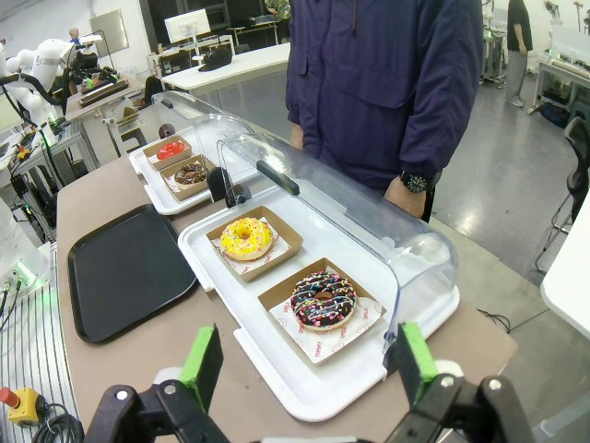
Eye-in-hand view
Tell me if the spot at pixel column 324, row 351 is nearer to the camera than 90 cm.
Yes.
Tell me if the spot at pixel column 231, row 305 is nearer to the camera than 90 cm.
Yes.
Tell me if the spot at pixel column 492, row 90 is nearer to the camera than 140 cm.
No.
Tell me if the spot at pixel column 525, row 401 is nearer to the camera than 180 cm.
Yes.
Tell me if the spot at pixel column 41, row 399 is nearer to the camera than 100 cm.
Yes.
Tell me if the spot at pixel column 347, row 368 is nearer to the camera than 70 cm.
Yes.
